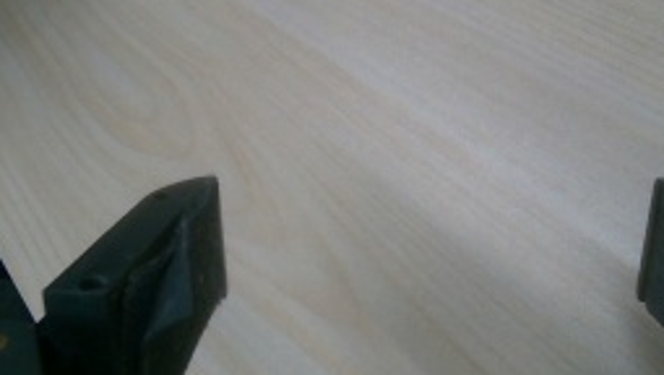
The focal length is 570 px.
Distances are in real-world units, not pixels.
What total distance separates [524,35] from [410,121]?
0.127 feet

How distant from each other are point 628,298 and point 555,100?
5.1 centimetres

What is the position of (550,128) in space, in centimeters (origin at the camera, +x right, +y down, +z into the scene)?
(5.3, -1.4, 13.3)

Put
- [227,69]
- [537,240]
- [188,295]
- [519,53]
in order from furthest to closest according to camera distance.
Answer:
[227,69] → [519,53] → [537,240] → [188,295]

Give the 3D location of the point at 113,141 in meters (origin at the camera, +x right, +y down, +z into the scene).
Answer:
(-0.069, -0.015, 0.186)

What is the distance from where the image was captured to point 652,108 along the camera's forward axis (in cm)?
12.6

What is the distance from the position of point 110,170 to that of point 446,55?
0.355ft

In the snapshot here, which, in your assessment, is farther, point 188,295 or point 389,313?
point 389,313

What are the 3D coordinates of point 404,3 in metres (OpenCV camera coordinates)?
(0.022, -0.055, 0.166)

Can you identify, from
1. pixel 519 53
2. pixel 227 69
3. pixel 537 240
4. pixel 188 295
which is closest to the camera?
pixel 188 295

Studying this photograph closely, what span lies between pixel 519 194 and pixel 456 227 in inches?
0.66

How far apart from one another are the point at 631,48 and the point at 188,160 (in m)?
0.125

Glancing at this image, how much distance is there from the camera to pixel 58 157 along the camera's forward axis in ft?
0.632

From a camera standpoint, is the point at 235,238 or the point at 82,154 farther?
the point at 82,154

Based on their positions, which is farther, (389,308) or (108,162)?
(108,162)

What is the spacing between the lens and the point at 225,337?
14.3 centimetres

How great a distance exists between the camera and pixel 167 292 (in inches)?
3.05

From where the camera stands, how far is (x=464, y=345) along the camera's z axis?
121mm

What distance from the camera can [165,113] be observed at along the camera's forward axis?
18.4 centimetres

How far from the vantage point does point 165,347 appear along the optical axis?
0.077 m

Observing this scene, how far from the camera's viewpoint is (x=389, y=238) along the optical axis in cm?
13.8

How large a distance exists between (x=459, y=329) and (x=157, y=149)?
4.20 inches

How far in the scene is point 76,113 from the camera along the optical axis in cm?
19.9
